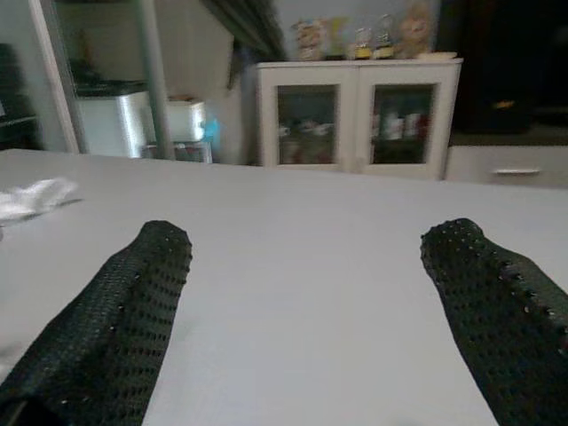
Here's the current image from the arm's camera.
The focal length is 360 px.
Input: Tell me the distance from the viewpoint to the spot at <345, 159>. [millimetres] Reply in plain English.
Output: I'd say 1182 mm.
Input: Tell me the distance from the viewpoint to the spot at <441, 294>. [millimetres] Reply in plain English.
Output: I'd say 96 mm.
Input: Tell me the distance from the viewpoint to the spot at <333, 142>. [millimetres] Reply in plain English.
Output: I'd say 1187 mm.
Input: Tell me the distance from the viewpoint to the spot at <503, 261>. [millimetres] Reply in plain English.
Output: I'd say 74 mm.
Input: Tell me the distance from the viewpoint to the spot at <160, 242>. [millimetres] Reply in plain English.
Output: I'd say 84 mm.
Input: Tell me the distance from the viewpoint to the spot at <153, 240>. [millimetres] Reply in plain English.
Output: I'd say 84 mm.
Input: Give me the range from the camera to the spot at <40, 183>. [millimetres] Reply in plain English.
Output: It's 485 mm away.
